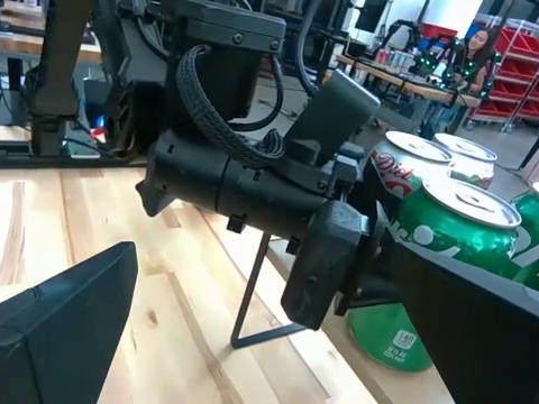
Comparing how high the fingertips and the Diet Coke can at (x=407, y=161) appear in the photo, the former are lower.
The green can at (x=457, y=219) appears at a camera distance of 7 in.
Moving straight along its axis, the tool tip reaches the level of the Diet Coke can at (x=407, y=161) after 7 in.
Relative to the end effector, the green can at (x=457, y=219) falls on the right.
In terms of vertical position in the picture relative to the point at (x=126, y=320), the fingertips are further up.
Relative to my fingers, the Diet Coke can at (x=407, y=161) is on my right.
